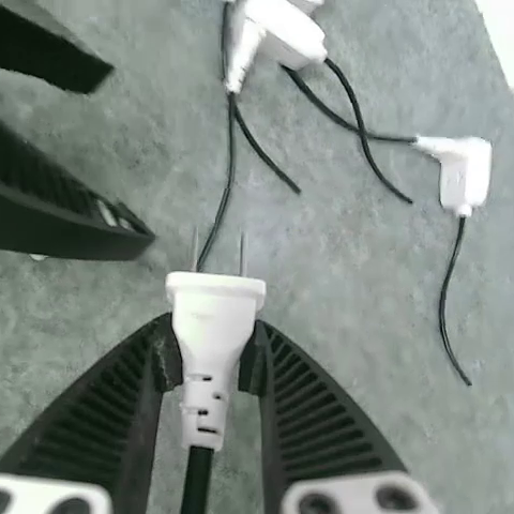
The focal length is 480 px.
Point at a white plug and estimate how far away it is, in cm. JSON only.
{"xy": [212, 311], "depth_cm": 11.4}
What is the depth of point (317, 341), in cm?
30.8
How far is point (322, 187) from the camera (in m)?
0.320
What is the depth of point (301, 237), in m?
0.309
